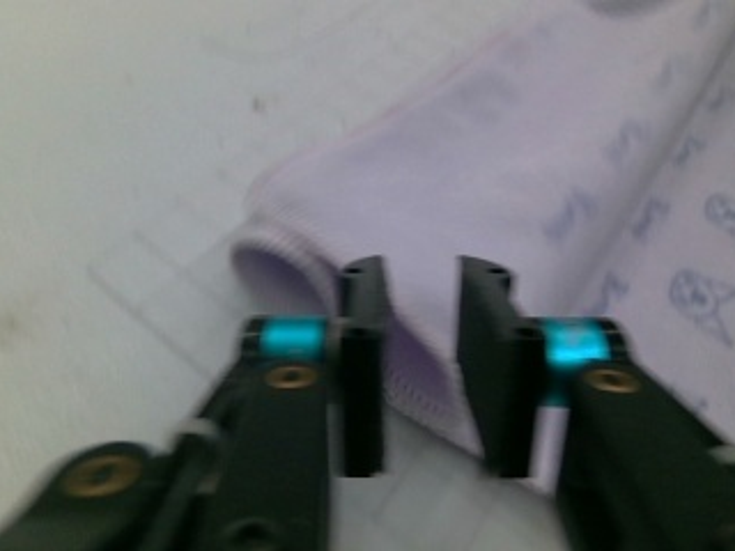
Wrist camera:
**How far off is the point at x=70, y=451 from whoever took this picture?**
132 mm

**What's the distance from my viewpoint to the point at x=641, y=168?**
204 mm

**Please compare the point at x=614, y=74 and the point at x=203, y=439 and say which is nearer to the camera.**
the point at x=203, y=439

